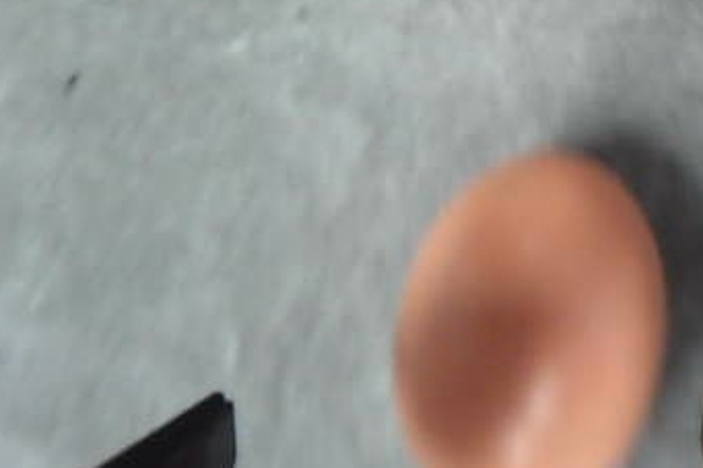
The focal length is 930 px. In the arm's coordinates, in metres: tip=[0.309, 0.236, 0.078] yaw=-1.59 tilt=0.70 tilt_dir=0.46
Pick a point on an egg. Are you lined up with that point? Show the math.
Egg: at (530, 322)
Going straight down, the gripper lands at: (512, 420)
Gap right in the picture: about 0.003 m
Gap up in the picture: about 0.014 m
Picture right, in the arm's axes = (cos(yaw), sin(yaw)) = (cos(-1.59), sin(-1.59)) = (-0.019, -1.000)
Picture up, in the arm's axes = (-sin(yaw), cos(yaw)) = (1.000, -0.019)
Move = gap right * picture right + gap up * picture up = 0.003 * (-0.019, -1.000) + 0.014 * (1.000, -0.019) = (0.014, -0.003) m
New position = tip + move = (0.309, 0.236) + (0.014, -0.003) = (0.323, 0.233) m
Distance to move = sqrt(0.014^2 + (-0.003)^2) = 0.014 m
Lined up (within 0.02 m)? 0.014 < 0.02, so yes
